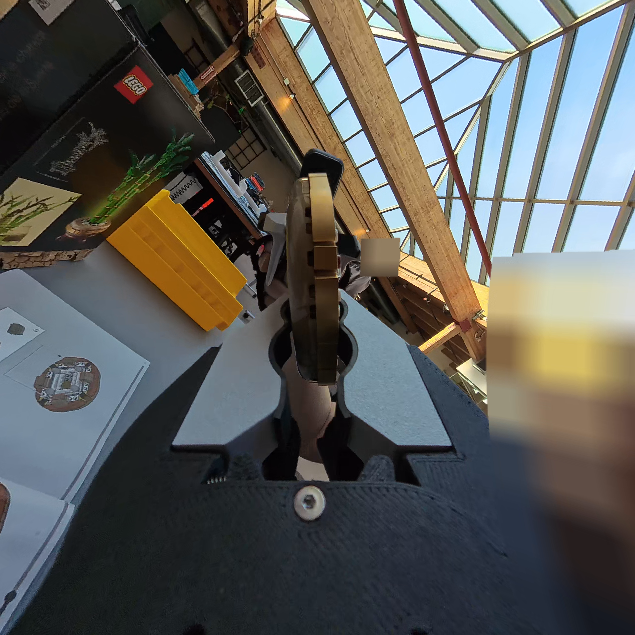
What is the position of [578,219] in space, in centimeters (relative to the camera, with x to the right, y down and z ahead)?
(439.0, -164.1, 447.3)

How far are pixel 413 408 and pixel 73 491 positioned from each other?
0.293 metres

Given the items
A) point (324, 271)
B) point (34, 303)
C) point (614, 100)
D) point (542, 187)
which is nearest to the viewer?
point (324, 271)

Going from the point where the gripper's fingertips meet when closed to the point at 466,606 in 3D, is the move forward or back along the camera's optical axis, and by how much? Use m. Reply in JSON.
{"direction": "back", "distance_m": 0.114}

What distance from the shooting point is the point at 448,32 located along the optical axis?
4.940 meters

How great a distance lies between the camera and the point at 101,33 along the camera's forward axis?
18.6 cm

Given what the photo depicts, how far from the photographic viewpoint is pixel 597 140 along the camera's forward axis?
4043 mm

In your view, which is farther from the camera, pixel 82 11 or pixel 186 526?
pixel 82 11

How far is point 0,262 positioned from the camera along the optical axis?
27.7 cm

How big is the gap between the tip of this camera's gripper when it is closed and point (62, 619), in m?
0.133

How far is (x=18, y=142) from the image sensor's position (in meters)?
0.199

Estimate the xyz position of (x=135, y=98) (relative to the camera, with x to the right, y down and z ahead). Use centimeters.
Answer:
(-15.5, -18.7, 22.7)

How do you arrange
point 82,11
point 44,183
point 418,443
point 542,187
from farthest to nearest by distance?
point 542,187 > point 44,183 > point 82,11 > point 418,443

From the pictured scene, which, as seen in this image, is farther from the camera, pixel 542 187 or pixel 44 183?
pixel 542 187

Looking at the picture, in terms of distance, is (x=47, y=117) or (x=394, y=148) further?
(x=394, y=148)

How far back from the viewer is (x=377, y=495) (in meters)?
0.051

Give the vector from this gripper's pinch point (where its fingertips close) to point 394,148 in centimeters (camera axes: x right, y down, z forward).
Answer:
(120.6, -263.1, 400.6)

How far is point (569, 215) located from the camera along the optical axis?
15.029 feet

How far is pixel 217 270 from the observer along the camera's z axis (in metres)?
0.715

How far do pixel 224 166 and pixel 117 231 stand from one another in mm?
1653

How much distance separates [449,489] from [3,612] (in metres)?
0.264

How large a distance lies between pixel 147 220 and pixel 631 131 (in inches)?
241.02

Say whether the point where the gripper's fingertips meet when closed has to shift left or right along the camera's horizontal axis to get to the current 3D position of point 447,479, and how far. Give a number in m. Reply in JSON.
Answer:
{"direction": "right", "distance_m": 0.028}

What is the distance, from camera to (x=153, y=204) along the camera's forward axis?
0.618m

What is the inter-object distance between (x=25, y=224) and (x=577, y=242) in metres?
6.499

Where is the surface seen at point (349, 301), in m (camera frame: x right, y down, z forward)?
(0.014, -0.007, 0.121)

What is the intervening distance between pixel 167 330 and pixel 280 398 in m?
0.464
